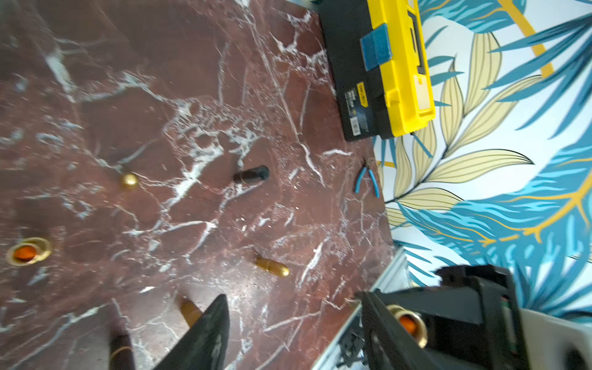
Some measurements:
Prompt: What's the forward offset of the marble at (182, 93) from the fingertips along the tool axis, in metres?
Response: 0.262

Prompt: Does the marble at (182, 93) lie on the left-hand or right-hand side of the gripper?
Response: left

